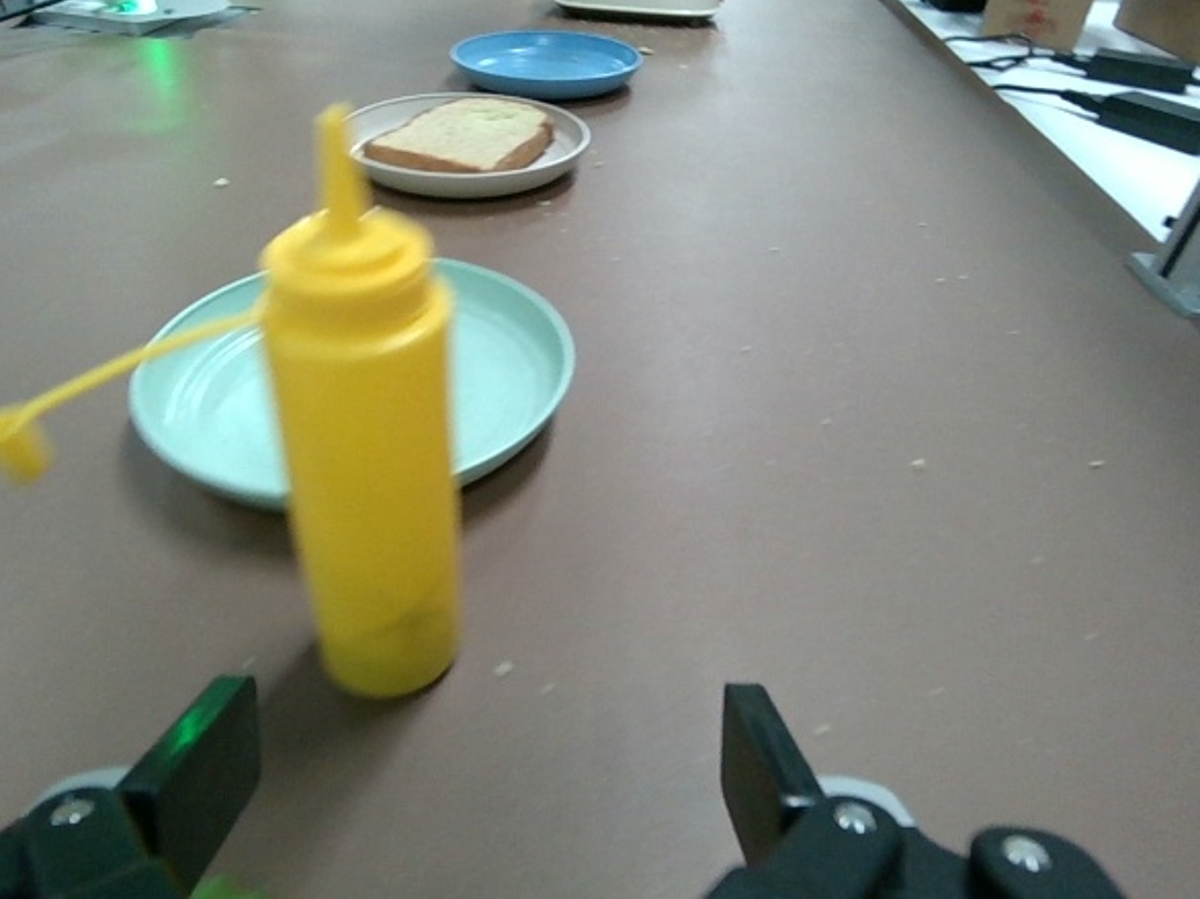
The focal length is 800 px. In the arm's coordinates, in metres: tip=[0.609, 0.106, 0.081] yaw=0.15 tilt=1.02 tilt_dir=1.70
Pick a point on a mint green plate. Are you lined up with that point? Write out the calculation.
Mint green plate: at (201, 402)
Where the gripper would land if lowered straight down: (503, 872)
Gap right in the image ≈ -0.142 m
Gap up in the image ≈ 0.195 m
Image right, in the arm's axes = (cos(yaw), sin(yaw)) = (cos(0.15), sin(0.15)) = (0.989, 0.149)
Image up, in the arm's axes = (-sin(yaw), cos(yaw)) = (-0.149, 0.989)
Move = gap right × image right + gap up × image up = -0.142 × (0.989, 0.149) + 0.195 × (-0.149, 0.989) = (-0.169, 0.172) m
Target = tip + move = (0.609, 0.106) + (-0.169, 0.172) = (0.440, 0.278) m
Distance to move = √((-0.169)² + 0.172²) = 0.241 m
Lined up (within 0.02 m)? 0.241 ≥ 0.02, so no
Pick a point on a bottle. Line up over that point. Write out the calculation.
Bottle: at (355, 304)
Where the gripper would land if lowered straight down: (503, 872)
Gap right in the image ≈ -0.031 m
Gap up in the image ≈ 0.056 m
Image right, in the arm's axes = (cos(yaw), sin(yaw)) = (cos(0.15), sin(0.15)) = (0.989, 0.149)
Image up, in the arm's axes = (-sin(yaw), cos(yaw)) = (-0.149, 0.989)
Move = gap right × image right + gap up × image up = -0.031 × (0.989, 0.149) + 0.056 × (-0.149, 0.989) = (-0.039, 0.051) m
Target = tip + move = (0.609, 0.106) + (-0.039, 0.051) = (0.570, 0.157) m
Distance to move = √((-0.039)² + 0.051²) = 0.064 m
Lined up already (within 0.02 m)? 0.064 ≥ 0.02, so no
